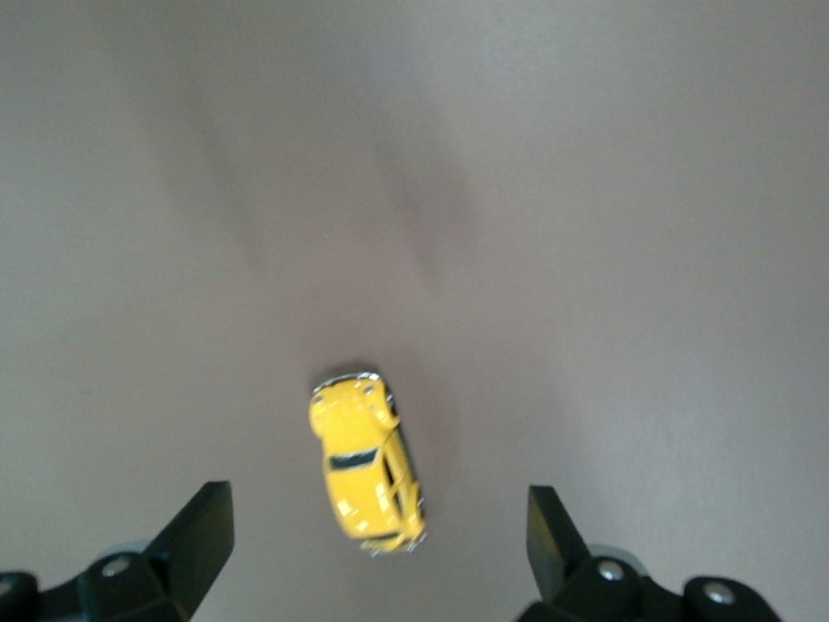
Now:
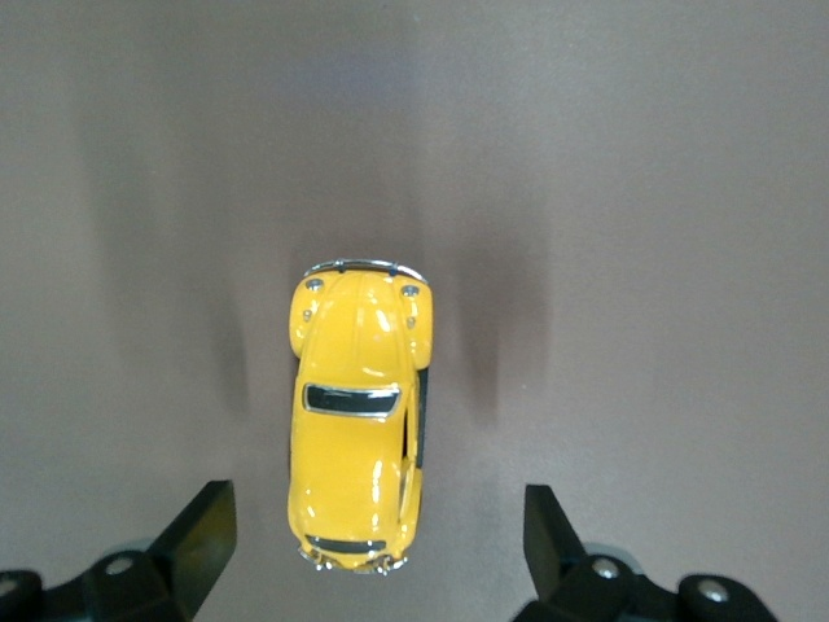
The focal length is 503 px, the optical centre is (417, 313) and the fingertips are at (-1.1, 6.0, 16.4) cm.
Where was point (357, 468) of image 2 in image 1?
[367, 496]
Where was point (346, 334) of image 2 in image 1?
[341, 424]
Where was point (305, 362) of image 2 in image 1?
[324, 445]
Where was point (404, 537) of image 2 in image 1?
[413, 525]
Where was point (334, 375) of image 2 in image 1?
[341, 448]
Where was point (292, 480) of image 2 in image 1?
[335, 510]
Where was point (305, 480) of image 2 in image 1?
[342, 509]
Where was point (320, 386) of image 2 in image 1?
[335, 457]
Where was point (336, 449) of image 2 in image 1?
[353, 488]
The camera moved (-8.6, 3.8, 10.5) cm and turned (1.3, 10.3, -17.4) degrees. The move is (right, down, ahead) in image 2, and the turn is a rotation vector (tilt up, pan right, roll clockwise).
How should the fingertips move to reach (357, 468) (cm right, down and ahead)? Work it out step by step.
Match in image 1: (367, 496)
Lens distortion: small
Without the rotation = (367, 496) rotated by (-1.3, -10.3, 17.4) degrees = (215, 479)
Disparity in x = 215 − 357 = -142 px
Pixels from centre = 215 − 417 = -202 px
Depth = (focal length × move right − pixels from centre × move ahead) ÷ disparity = (503 × (-8.6) − (-202) × 10.5) ÷ (-142) = (-4325.8 − (-2121)) ÷ (-142) = -2204.8 ÷ (-142) = 15.5 cm
Right of the camera = (x − centre x) × depth ÷ focal length = (357 − 417) × 15.5 ÷ 503 = -1.8 cm
Down from the camera = (y − centre y) × depth ÷ focal length = (468 − 313) × 15.5 ÷ 503 = 4.8 cm
Offset = (right, down, depth) − fingertips = (-1.8, 4.8, 15.5) − (-1.1, 6.0, 16.4) = (-0.7, -1.2, -0.9) cm
Between the fingers? maybe
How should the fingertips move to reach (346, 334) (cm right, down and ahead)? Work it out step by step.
Match in image 1: (341, 424)
Lens distortion: small
Without the rotation = (341, 424) rotated by (-1.3, -10.3, 17.4) degrees = (212, 398)
Disparity in x = 212 − 346 = -134 px
Pixels from centre = 212 − 417 = -205 px
Depth = (focal length × move right − pixels from centre × move ahead) ÷ disparity = (503 × (-8.6) − (-205) × 10.5) ÷ (-134) = (-4325.8 − (-2152.5)) ÷ (-134) = -2173.3 ÷ (-134) = 16.2 cm
Right of the camera = (x − centre x) × depth ÷ focal length = (346 − 417) × 16.2 ÷ 503 = -2.3 cm
Down from the camera = (y − centre y) × depth ÷ focal length = (334 − 313) × 16.2 ÷ 503 = 0.7 cm
Offset = (right, down, depth) − fingertips = (-2.3, 0.7, 16.2) − (-1.1, 6.0, 16.4) = (-1.2, -5.3, -0.2) cm
Between the fingers? no
